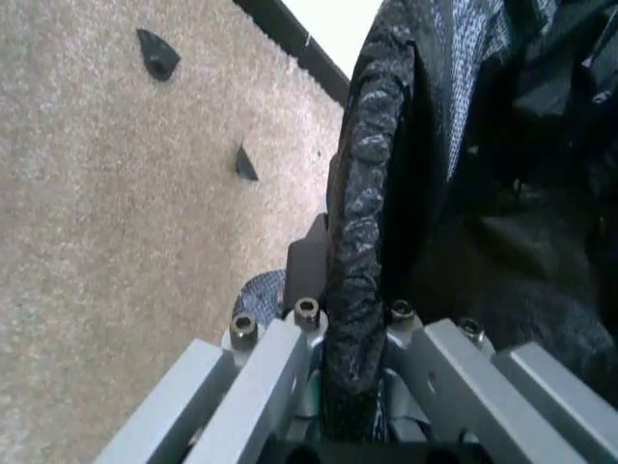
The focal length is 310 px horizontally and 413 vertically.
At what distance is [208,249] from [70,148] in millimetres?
162

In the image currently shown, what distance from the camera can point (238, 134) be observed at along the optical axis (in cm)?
45.0

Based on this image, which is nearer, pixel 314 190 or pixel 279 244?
pixel 279 244

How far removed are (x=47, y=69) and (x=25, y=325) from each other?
0.17 meters

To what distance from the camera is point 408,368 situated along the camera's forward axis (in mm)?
89

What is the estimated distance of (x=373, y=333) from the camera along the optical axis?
3.60 inches

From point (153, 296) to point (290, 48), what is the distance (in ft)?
1.22

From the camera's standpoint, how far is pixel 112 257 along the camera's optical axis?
12.13 inches

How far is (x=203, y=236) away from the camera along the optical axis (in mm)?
393

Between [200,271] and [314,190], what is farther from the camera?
[314,190]

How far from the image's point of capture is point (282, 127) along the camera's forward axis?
1.721ft

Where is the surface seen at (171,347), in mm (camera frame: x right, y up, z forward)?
(-152, -95, 349)

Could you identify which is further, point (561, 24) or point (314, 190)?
point (314, 190)

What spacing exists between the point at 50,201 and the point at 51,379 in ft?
0.38

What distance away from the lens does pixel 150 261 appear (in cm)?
33.8

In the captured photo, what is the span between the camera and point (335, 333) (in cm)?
9.2

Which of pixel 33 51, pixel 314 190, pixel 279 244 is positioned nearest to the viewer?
pixel 33 51

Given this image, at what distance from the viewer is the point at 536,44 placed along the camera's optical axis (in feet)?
0.44

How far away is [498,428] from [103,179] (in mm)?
350

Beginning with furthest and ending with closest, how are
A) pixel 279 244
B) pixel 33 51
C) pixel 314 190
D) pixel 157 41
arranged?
pixel 314 190 > pixel 279 244 > pixel 157 41 > pixel 33 51

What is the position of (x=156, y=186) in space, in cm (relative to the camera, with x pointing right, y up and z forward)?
(-16.9, 4.1, 35.0)

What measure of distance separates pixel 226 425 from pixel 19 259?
0.961ft

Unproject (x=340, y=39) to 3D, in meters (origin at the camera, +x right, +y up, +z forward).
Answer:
(0.055, 0.242, 0.517)
